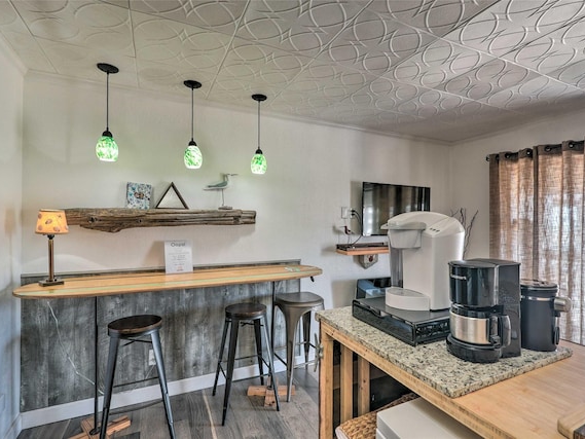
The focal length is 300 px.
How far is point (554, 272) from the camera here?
2.76m

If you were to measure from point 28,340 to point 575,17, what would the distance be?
376 cm

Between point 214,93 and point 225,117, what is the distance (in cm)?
29

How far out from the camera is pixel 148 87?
2.39 metres

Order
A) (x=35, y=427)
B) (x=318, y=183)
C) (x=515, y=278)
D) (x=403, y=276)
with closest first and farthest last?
1. (x=515, y=278)
2. (x=403, y=276)
3. (x=35, y=427)
4. (x=318, y=183)

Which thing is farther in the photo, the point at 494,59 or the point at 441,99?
the point at 441,99

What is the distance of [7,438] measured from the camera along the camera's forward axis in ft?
6.24

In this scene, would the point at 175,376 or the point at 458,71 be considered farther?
the point at 175,376

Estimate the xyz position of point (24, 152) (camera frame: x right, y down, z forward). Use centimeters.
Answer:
(-184, -46, 213)

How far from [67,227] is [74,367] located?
3.36 feet

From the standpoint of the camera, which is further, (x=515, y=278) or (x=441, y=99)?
(x=441, y=99)

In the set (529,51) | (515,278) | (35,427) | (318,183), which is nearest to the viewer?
(515,278)

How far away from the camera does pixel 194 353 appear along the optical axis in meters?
2.55

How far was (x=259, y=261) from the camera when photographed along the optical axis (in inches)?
112

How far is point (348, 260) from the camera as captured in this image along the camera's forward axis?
10.8 feet

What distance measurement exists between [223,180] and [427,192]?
2.50 meters

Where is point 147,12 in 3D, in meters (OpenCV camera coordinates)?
(-0.71, -1.02, 1.51)

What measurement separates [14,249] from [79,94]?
3.85 feet

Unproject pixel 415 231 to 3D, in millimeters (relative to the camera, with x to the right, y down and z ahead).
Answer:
(558, 56, 1349)

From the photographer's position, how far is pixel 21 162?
211cm

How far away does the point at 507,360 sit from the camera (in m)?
1.02

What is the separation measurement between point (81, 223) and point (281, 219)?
62.2 inches

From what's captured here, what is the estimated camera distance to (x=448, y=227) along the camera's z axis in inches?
51.5
